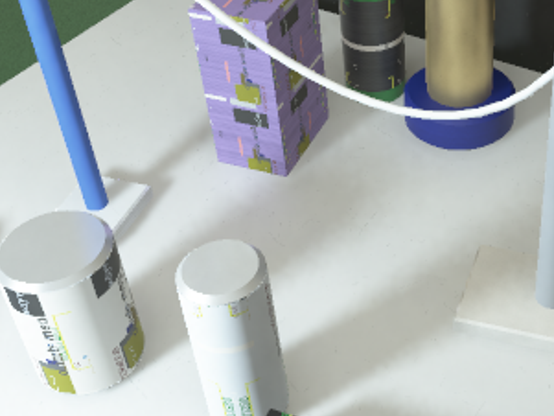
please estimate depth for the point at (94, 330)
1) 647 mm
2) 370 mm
1
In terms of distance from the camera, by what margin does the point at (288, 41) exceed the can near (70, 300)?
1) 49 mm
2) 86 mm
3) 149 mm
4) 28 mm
3
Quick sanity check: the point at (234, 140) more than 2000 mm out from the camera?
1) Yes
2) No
2
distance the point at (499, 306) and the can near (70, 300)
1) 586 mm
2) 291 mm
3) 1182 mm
2
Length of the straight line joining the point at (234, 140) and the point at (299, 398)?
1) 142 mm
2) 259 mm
2
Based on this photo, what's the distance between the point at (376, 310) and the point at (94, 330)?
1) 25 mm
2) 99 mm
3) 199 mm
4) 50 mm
3
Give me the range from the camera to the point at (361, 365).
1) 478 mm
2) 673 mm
2
